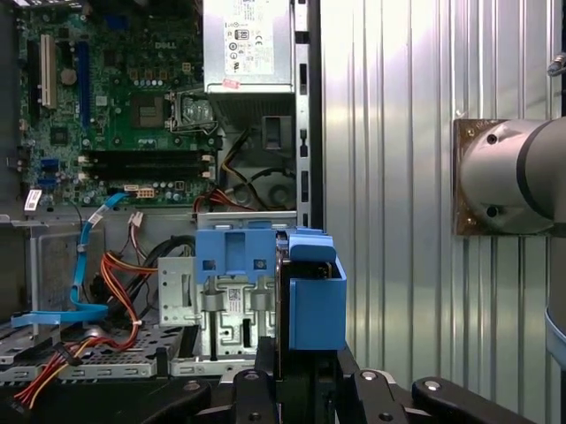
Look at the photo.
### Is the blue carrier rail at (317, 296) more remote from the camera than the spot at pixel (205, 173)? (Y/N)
N

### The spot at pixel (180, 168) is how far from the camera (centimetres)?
43.6

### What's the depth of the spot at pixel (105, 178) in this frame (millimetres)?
432

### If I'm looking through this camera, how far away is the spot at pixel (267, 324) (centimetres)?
30.5

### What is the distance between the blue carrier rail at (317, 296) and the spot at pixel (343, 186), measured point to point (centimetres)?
36.2

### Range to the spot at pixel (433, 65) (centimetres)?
47.3

